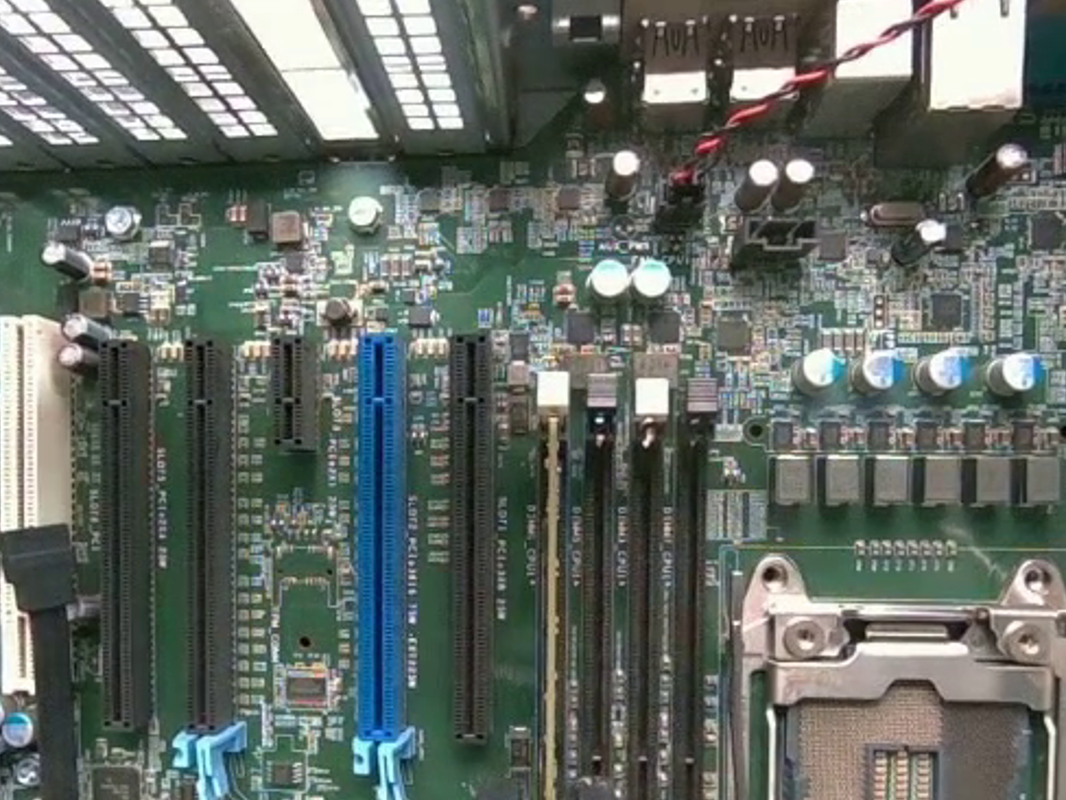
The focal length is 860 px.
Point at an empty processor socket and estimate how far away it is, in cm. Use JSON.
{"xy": [905, 787], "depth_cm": 18.6}
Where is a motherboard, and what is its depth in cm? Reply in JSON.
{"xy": [291, 261], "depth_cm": 19.9}
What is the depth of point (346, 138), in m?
0.189
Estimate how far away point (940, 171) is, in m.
0.186
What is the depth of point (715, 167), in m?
0.188
